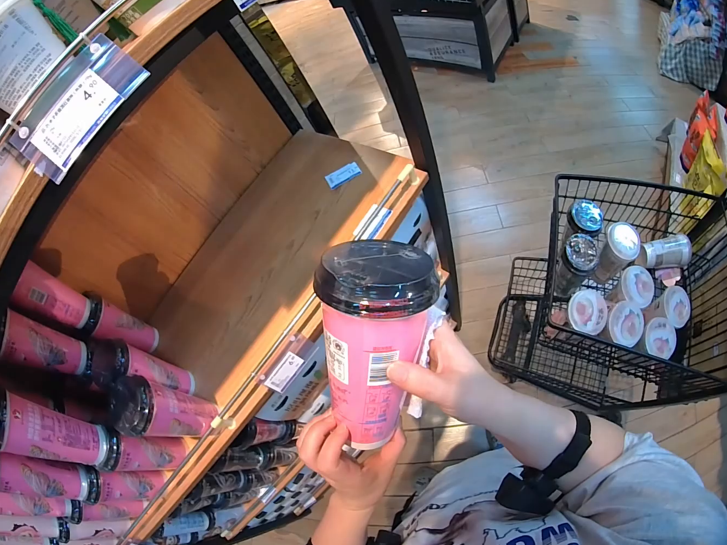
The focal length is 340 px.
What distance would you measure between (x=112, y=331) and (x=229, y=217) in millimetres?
346

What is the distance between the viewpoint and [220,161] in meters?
0.63

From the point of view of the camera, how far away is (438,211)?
713mm

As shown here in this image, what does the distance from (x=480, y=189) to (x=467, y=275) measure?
1.898 feet

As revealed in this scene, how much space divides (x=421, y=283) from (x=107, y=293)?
2.125ft

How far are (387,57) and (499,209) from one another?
160.7cm

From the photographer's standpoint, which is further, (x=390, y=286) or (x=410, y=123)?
(x=410, y=123)

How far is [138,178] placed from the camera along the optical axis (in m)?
0.50

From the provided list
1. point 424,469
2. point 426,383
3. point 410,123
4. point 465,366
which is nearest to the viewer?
point 426,383

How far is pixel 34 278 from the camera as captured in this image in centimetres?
34.8

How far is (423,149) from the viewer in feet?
1.75

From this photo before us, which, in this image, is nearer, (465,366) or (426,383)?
(426,383)

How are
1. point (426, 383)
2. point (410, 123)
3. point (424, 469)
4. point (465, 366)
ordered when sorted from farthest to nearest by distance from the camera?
point (424, 469) > point (410, 123) > point (465, 366) > point (426, 383)

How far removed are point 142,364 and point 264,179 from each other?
1.525 ft

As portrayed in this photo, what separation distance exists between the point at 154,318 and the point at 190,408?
0.33 meters

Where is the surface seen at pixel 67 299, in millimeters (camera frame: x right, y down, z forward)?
(-494, 49, 399)

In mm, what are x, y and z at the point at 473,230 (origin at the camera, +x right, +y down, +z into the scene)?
(609, -224, 1771)

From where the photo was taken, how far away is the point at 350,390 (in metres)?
0.24

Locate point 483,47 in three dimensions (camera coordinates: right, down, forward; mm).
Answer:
(1014, -1736, 2084)

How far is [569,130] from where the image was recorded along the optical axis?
76.03 inches

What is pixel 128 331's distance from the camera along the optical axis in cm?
52.0

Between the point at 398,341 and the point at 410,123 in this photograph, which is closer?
the point at 398,341

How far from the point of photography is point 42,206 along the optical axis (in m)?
0.18
